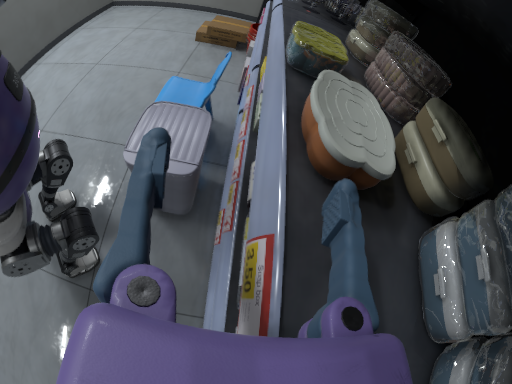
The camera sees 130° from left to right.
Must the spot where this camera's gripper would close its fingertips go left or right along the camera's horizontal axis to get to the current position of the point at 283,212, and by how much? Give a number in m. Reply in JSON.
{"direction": "right", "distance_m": 0.021}

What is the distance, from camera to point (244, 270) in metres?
0.165

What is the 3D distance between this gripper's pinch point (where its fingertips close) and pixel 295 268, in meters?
0.072

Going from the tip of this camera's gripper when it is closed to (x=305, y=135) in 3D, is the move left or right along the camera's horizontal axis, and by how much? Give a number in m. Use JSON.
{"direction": "right", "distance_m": 0.047}

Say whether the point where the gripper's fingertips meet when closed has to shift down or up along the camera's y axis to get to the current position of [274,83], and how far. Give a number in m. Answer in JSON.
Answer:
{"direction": "up", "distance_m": 0.120}

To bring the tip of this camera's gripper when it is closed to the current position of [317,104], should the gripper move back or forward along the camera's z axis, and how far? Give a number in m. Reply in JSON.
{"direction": "forward", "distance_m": 0.040}

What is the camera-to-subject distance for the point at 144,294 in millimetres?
49

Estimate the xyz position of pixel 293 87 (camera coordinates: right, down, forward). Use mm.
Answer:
(45, -126, 250)

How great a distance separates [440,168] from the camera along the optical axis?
17.5 cm

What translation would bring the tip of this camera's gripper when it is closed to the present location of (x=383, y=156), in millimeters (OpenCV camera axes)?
(111, -18, 36)

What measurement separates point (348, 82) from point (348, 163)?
0.126 m

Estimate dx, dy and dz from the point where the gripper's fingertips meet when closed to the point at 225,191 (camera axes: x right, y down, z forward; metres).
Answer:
(-0.089, 0.011, 0.528)

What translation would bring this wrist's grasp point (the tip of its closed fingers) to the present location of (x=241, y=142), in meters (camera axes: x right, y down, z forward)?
(-0.031, -0.098, 0.359)

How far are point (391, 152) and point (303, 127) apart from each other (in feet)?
0.283

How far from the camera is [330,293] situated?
87mm

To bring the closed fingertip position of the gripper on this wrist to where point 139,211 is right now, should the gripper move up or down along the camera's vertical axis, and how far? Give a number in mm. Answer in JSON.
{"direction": "down", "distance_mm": 19}

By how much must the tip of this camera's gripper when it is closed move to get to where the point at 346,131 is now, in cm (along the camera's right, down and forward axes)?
(7.6, -3.7, 3.5)

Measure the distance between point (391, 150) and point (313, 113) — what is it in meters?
0.081

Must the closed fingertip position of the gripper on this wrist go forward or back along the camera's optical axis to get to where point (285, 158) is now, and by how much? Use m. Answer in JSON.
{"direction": "forward", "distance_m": 0.051}

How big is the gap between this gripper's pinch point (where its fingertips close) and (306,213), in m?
0.061
